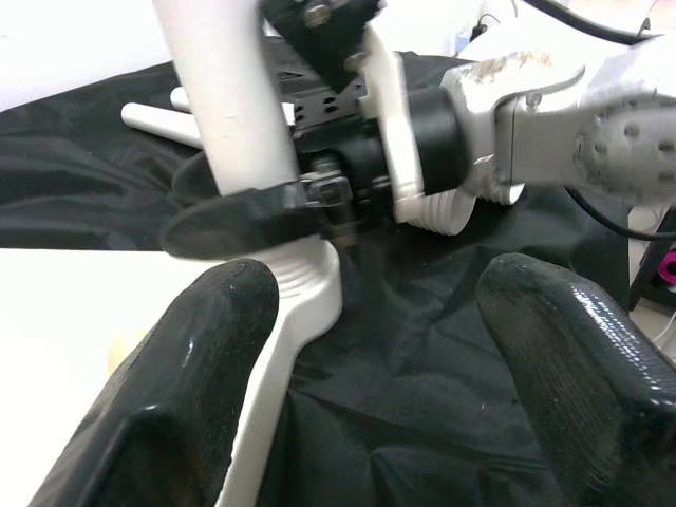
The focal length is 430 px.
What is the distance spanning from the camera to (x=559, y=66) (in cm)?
18.2

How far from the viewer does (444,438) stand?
0.205m

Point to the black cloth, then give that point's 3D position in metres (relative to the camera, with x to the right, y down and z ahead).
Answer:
(423,392), at (0.043, 0.073, 0.223)

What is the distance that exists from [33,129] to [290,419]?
459 mm

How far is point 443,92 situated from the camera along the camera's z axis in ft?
0.621

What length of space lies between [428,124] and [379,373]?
0.133m

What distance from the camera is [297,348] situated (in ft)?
0.794

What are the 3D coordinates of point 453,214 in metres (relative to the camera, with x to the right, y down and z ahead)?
(0.072, -0.024, 0.273)

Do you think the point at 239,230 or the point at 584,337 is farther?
the point at 239,230

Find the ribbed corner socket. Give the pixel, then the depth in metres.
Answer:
(301, 279), 0.222 metres

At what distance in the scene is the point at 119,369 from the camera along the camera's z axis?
64mm

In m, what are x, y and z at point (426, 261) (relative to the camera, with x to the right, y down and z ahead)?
(0.058, 0.006, 0.290)

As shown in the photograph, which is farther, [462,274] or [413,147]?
[462,274]

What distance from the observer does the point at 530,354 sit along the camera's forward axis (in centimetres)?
7.7

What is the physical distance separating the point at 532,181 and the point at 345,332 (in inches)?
5.23

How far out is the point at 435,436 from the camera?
206mm

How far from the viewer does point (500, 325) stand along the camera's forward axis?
0.300 ft

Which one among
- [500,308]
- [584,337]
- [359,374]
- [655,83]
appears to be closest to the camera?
[584,337]

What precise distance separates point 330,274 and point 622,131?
14.8cm
